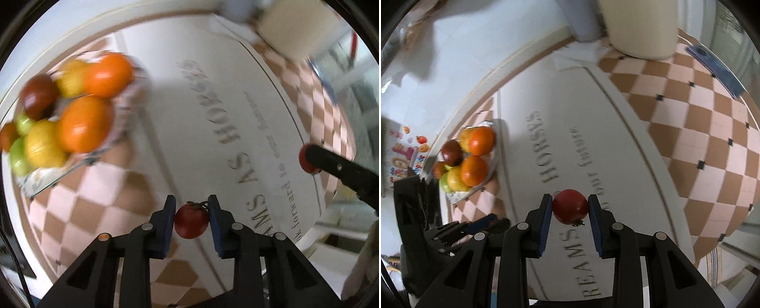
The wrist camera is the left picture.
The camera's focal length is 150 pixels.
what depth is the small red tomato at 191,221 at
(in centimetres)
about 10.3 cm

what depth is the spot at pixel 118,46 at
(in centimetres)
about 17.8 cm

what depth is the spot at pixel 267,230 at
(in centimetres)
about 16.8 cm

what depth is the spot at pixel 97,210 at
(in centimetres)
about 14.5 cm

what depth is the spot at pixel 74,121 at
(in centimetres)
about 10.0 cm

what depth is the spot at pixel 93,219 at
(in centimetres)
about 14.3 cm

